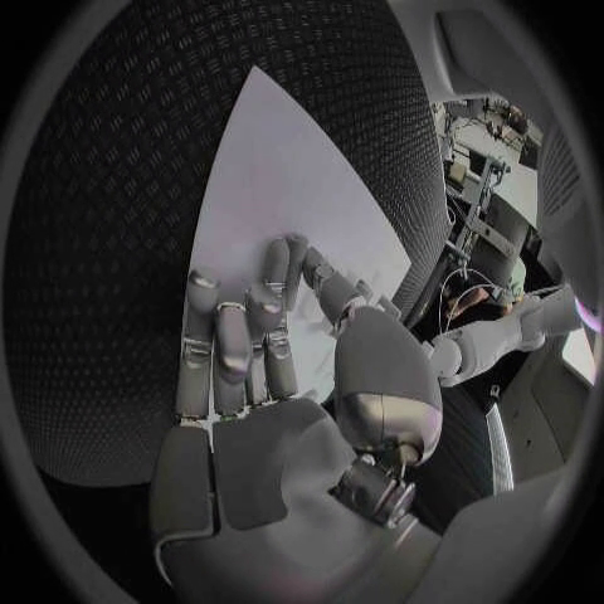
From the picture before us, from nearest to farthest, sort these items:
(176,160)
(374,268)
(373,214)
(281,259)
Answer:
(176,160)
(281,259)
(373,214)
(374,268)

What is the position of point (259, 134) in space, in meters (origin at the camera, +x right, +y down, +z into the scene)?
(-0.022, -0.073, 0.075)

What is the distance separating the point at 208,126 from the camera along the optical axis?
61 mm

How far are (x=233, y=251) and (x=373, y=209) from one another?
5.56 inches

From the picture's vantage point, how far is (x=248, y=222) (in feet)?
0.323

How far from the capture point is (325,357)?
0.882 ft

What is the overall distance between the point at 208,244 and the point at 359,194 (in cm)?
12.9

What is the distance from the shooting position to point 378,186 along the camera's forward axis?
151mm

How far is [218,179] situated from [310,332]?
0.516 ft

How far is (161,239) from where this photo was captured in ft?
0.246

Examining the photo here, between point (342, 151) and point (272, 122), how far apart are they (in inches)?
2.37

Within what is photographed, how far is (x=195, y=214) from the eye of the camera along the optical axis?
8.1 centimetres

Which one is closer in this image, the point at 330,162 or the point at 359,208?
the point at 330,162

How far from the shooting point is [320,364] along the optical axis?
0.270 meters

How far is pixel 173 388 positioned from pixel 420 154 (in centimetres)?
36.5

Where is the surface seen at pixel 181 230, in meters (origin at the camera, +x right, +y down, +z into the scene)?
(-0.067, -0.032, 0.080)

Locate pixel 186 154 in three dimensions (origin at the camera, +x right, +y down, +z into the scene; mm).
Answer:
(-57, -59, 63)

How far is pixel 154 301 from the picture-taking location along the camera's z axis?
0.087 metres

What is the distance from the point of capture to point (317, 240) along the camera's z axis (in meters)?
0.138

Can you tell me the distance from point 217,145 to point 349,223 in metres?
0.120

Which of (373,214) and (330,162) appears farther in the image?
(373,214)

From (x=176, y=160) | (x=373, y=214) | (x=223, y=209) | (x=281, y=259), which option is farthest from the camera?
(x=373, y=214)

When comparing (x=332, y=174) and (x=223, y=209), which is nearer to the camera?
(x=223, y=209)
